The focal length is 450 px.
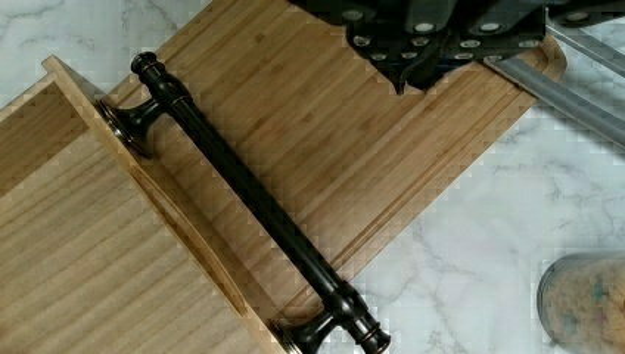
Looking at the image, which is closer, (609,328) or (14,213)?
(609,328)

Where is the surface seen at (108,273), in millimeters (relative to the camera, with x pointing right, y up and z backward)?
(-195, -94, -422)

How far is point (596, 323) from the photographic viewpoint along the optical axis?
0.321 m

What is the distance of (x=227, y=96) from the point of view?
45.0cm

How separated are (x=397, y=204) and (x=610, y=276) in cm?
17.4

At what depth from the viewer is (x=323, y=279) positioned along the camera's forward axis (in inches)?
13.84

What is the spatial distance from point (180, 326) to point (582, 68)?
0.459 m

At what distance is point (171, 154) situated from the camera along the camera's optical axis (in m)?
0.441

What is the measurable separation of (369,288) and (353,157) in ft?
0.405

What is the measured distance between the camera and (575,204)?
430 mm

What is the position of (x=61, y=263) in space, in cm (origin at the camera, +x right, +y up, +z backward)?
(-24.1, -8.5, -42.6)

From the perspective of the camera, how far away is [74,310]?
41.8cm

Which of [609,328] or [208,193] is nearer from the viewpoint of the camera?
[609,328]

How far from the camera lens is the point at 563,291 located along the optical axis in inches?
14.84

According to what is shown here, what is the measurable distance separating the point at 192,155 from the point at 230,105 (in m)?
0.062

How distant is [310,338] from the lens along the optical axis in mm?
334

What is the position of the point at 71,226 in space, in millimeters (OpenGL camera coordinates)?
(-233, -51, -430)

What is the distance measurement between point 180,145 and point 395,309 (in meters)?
0.256

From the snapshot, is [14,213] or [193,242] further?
[14,213]

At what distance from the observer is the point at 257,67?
17.88 inches

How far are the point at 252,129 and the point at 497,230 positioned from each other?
0.252 metres
